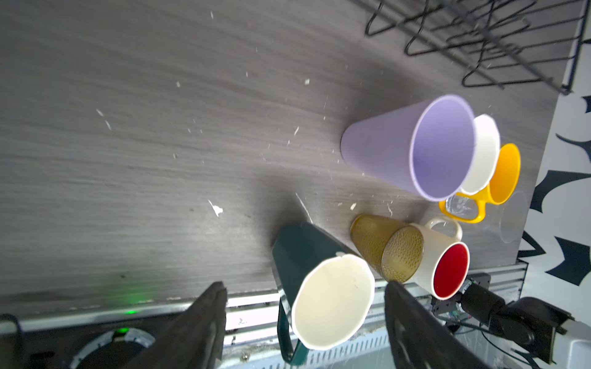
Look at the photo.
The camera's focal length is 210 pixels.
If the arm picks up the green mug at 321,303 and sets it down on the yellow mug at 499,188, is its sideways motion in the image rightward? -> yes
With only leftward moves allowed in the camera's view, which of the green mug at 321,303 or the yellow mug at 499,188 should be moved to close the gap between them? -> the yellow mug
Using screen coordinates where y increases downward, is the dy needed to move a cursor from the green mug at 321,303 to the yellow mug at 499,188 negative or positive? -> negative
